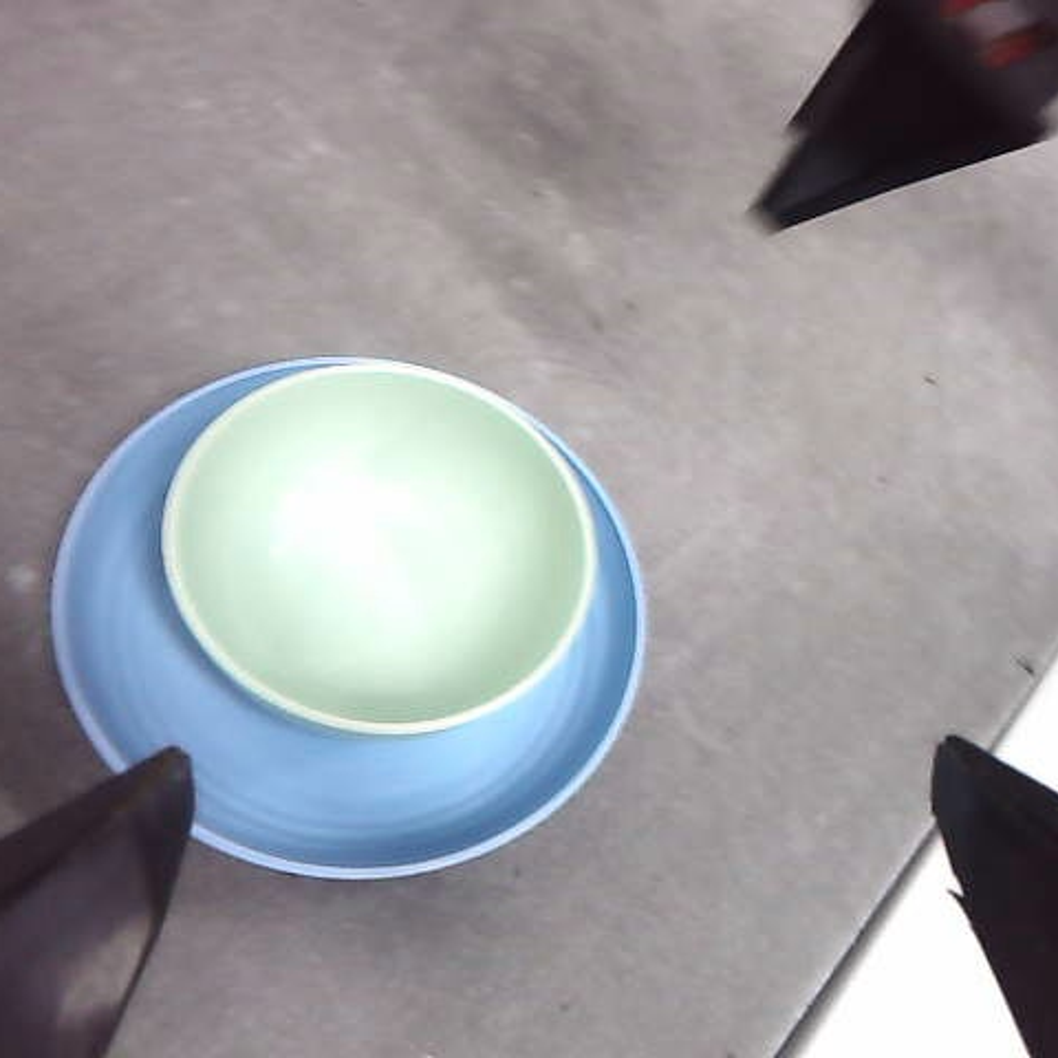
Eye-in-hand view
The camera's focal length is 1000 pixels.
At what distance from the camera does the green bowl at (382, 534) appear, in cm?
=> It's 38.3 centimetres away.
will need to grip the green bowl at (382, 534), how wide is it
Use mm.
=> 146 millimetres
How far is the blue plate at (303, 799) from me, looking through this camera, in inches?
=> I'd estimate 12.8 inches.
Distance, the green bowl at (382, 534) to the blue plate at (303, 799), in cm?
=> 10.4 centimetres
